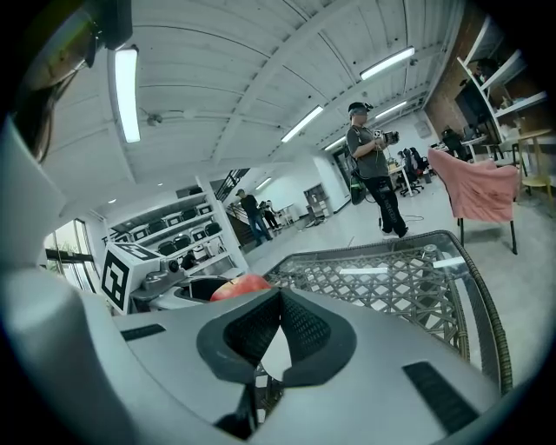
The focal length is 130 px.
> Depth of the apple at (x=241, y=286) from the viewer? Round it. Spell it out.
thirteen centimetres
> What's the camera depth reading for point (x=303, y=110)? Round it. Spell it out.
two hundred sixty centimetres
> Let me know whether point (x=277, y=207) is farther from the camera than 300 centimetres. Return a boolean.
true
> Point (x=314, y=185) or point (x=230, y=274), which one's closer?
point (x=230, y=274)
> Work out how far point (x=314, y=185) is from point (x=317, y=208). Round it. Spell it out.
eighty-six centimetres
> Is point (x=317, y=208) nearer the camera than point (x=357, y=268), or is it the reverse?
point (x=357, y=268)
